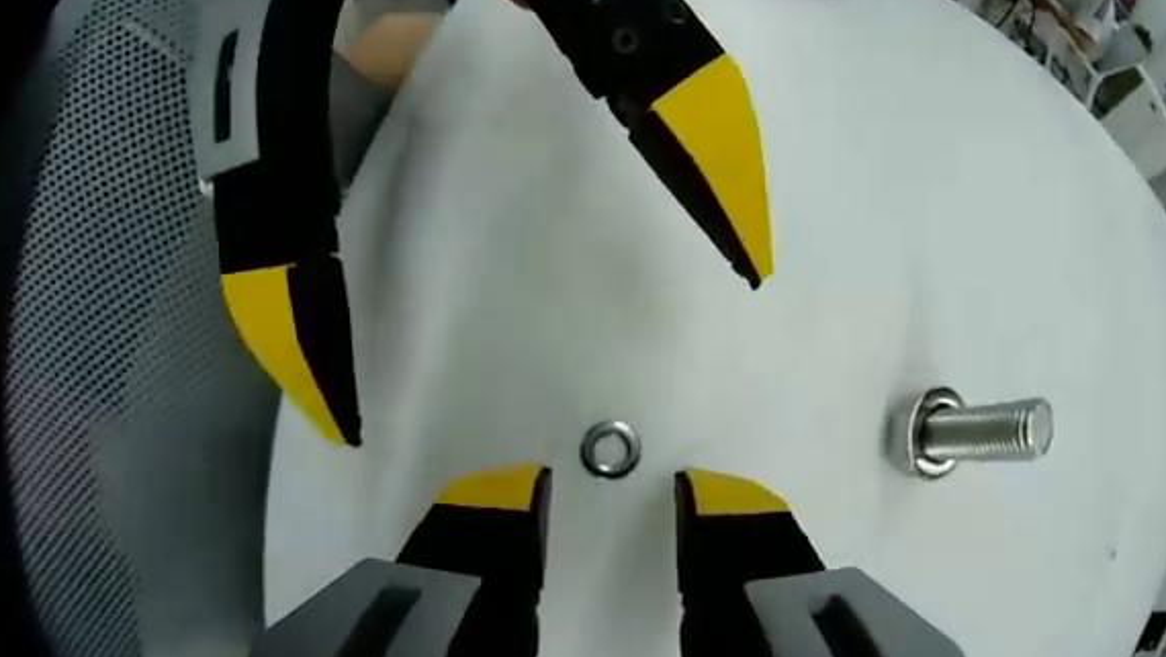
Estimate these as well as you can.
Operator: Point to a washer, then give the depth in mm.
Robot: (610, 449), 131 millimetres
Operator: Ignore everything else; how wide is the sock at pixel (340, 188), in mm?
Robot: not in view
